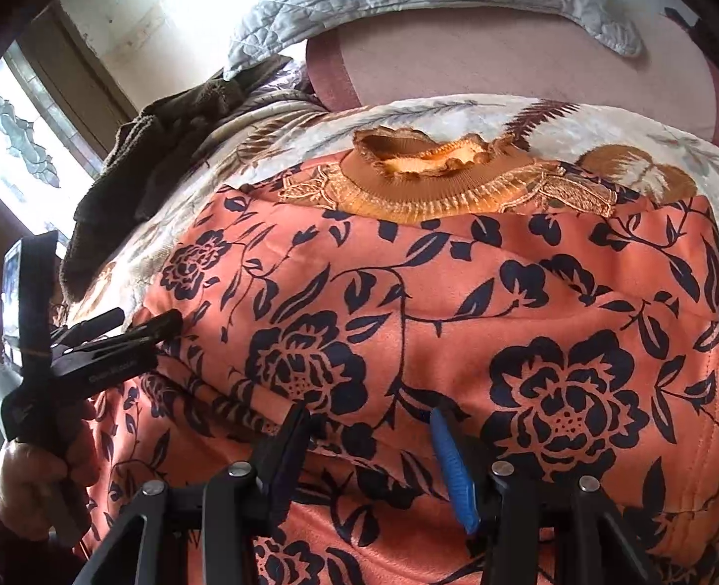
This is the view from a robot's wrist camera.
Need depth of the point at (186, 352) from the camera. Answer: 17.8cm.
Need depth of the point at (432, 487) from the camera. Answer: 9.6cm.
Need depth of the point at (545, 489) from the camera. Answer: 5.5cm.
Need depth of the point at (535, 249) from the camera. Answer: 14.2cm.
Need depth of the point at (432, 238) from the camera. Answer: 16.0cm.
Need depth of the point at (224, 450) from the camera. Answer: 12.3cm.
